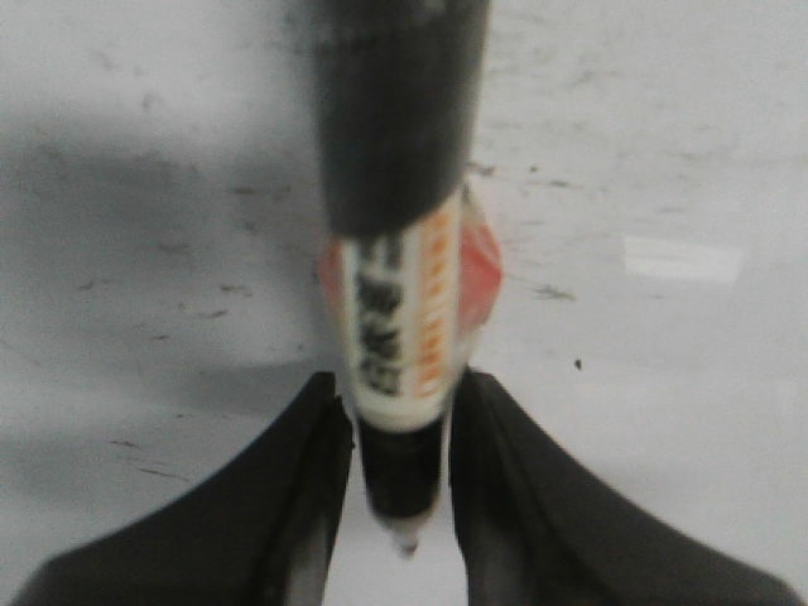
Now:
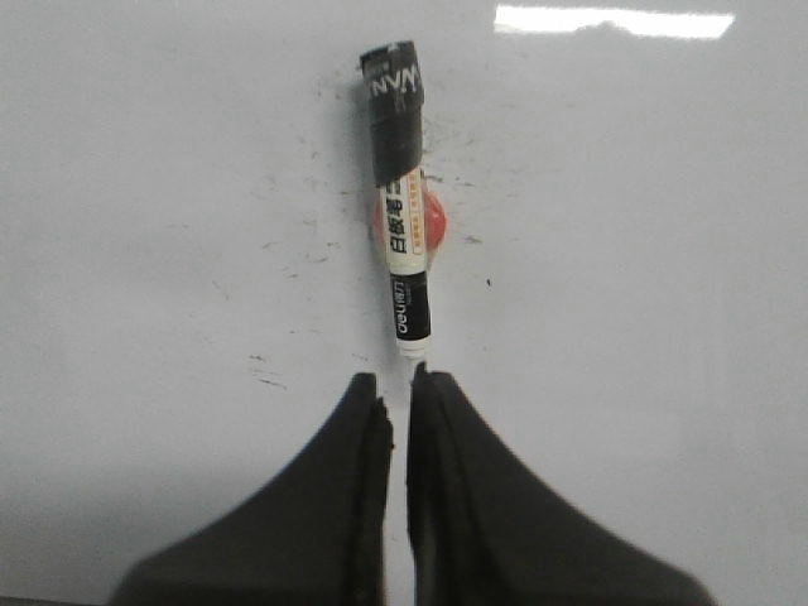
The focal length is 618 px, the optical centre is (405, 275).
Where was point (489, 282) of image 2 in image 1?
[582, 365]
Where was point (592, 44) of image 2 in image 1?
out of view
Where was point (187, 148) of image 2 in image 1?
out of view
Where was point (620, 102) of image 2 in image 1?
out of view
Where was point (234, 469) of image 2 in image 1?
hidden
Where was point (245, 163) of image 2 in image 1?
out of view
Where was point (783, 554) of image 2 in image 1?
out of view
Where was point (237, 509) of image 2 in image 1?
on the gripper
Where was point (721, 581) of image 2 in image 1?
out of view
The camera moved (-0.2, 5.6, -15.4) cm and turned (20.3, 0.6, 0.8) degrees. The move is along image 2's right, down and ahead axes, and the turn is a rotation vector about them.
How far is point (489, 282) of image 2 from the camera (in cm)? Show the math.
Same point in image 1: (582, 365)
Lens distortion: small
Corrected for the turn = (582, 365) rotated by (-20.3, -0.6, -0.8) degrees = (600, 608)
Parallax in y = 608 - 282 = 326 px
Pixels from centre = 608 - 275 = 333 px
Depth = (focal length * move down - pixels from centre * move ahead) / parallax = (618 * 5.6 - 333 * (-15.4)) / 326 = (3460.8 - (-5128.2)) / 326 = 8589 / 326 = 26.3 cm
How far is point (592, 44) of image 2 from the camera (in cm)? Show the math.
Same point in image 1: out of view, so can't triangulate
Depth: about 22.9 cm
